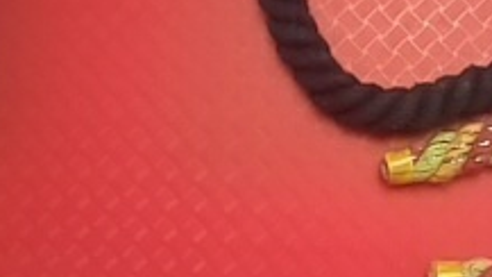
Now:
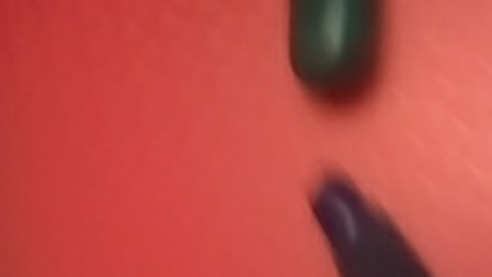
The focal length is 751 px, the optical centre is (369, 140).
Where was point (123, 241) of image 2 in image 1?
out of view
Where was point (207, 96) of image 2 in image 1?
out of view
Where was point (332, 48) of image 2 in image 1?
out of view
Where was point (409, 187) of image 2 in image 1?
out of view
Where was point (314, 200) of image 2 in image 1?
out of view
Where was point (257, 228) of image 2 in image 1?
out of view
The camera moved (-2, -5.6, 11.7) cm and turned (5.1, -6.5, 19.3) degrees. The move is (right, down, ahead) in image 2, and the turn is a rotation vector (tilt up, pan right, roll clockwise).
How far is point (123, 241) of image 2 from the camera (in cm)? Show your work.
In image 1: out of view, so can't triangulate
Depth by eye ≈ 20.1 cm
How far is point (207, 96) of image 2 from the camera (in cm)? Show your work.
In image 1: out of view, so can't triangulate
Depth by eye ≈ 20.4 cm
